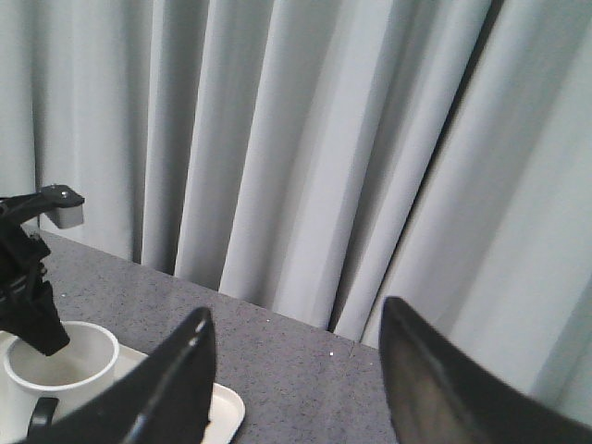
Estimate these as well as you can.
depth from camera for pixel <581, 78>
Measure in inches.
Close to 21.4 inches.

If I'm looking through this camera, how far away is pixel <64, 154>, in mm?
I'd estimate 775 millimetres.

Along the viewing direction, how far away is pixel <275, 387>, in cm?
Close to 56.2 centimetres.

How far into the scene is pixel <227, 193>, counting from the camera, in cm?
The depth is 73.2 centimetres.

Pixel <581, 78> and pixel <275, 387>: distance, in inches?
Roughly 20.5 inches.

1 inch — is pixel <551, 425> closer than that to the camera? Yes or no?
no

